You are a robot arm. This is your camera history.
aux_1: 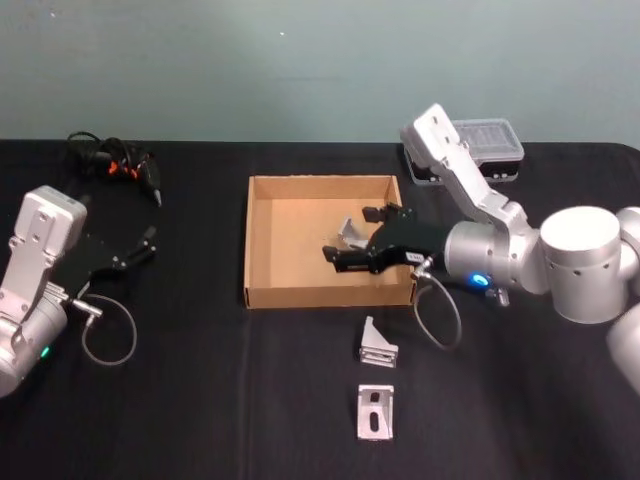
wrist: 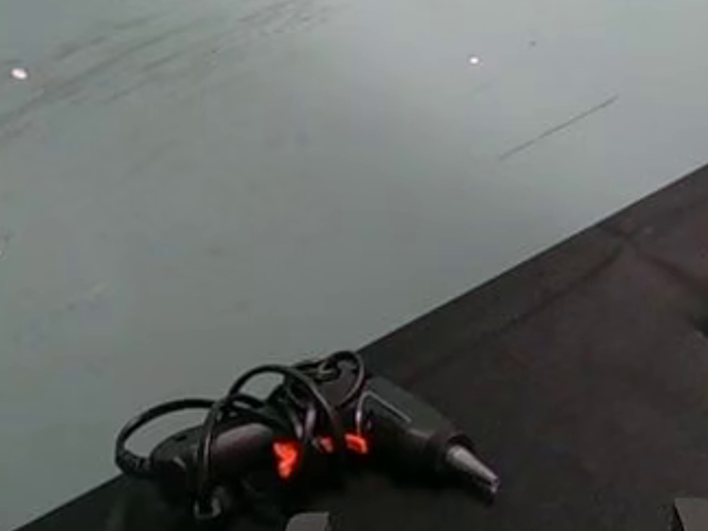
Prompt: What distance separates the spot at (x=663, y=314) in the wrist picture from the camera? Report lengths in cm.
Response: It's 38.3 centimetres away.

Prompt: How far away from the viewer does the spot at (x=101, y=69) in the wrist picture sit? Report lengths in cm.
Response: Approximately 66.9 centimetres.

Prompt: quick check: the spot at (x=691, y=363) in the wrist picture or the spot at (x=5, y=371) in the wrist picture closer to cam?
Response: The spot at (x=691, y=363) in the wrist picture, I think.

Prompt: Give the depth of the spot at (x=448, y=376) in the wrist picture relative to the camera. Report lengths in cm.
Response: I'd estimate 41.8 centimetres.

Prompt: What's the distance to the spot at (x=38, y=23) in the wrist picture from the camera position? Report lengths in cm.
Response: 65.0 centimetres.

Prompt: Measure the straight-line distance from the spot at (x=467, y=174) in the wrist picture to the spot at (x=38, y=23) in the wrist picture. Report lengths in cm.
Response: Best guess: 35.8 centimetres.

